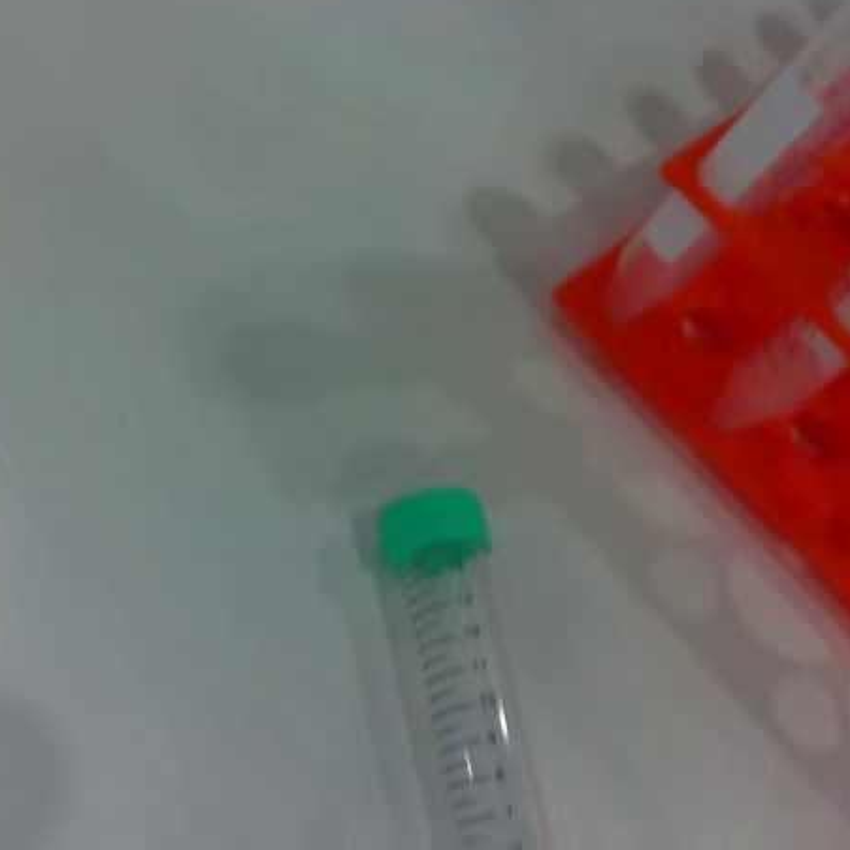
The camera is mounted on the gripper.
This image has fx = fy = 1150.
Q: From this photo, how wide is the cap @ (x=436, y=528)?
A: About 20 mm
